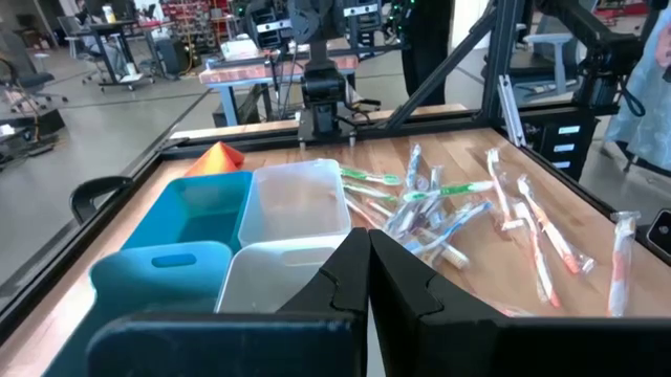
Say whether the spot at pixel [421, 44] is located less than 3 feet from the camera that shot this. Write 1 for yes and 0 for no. 0
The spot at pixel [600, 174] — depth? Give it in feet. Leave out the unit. 7.1
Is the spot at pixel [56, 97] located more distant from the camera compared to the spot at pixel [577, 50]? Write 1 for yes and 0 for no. 1
